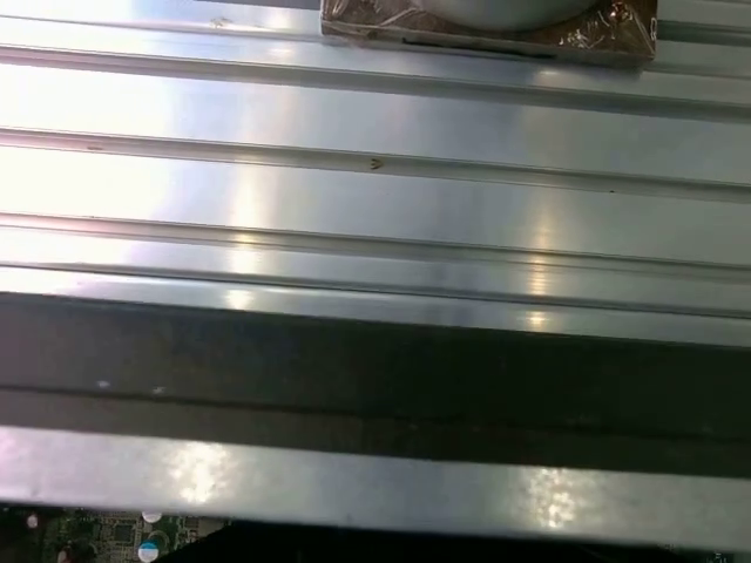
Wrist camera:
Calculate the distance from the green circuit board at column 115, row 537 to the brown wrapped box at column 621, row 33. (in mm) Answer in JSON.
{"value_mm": 312}

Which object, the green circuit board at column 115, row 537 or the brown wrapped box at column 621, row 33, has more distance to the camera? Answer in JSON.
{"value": "brown wrapped box"}

